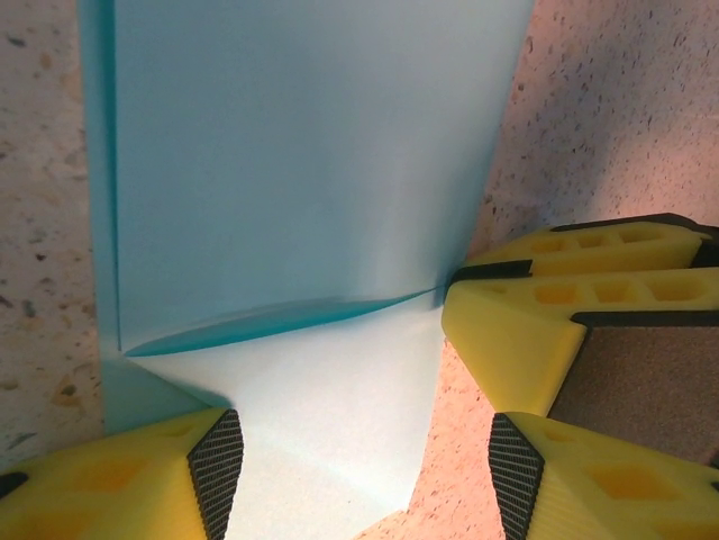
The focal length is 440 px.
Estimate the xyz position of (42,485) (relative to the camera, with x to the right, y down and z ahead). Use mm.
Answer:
(-45, 30, 61)

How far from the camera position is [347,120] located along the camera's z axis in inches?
3.45

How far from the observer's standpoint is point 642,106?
0.181 m

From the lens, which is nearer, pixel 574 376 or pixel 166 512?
pixel 166 512

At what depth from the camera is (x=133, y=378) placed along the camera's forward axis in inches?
3.04

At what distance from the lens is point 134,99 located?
0.062m

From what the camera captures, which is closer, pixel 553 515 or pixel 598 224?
pixel 553 515

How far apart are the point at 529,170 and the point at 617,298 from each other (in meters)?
0.055

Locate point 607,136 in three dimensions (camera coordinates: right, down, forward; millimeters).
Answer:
(96, -52, 169)

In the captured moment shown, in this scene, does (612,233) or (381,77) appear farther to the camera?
(612,233)

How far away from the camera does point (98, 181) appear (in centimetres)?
6.3

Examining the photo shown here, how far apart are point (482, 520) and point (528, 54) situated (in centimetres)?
22.7

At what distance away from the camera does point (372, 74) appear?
88 mm

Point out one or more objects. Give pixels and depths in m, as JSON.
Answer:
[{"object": "shallow ridge", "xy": [281, 321], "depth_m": 0.095}]

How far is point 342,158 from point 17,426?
72 millimetres

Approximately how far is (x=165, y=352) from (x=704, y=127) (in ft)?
1.003

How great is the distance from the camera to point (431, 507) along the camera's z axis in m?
0.184

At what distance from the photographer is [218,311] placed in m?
0.084
